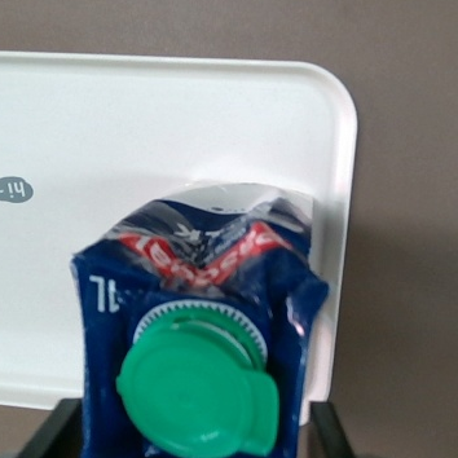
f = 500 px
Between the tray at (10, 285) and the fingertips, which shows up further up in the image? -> the tray at (10, 285)
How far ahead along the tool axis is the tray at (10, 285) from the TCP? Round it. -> about 16 centimetres
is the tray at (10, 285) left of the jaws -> yes
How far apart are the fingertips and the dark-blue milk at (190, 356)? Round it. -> about 6 centimetres
